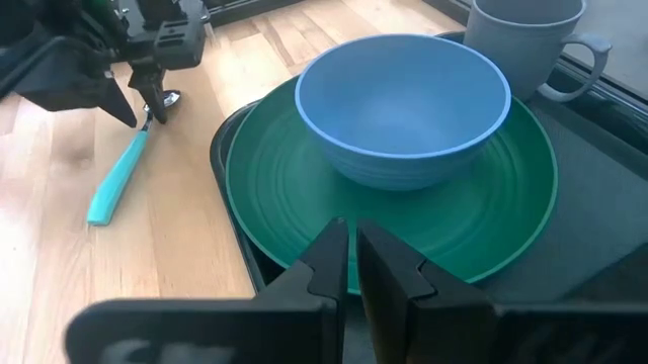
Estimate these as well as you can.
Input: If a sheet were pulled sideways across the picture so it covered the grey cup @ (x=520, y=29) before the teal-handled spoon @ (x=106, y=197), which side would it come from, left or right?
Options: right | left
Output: right
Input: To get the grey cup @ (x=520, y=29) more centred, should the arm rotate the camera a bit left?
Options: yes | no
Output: no
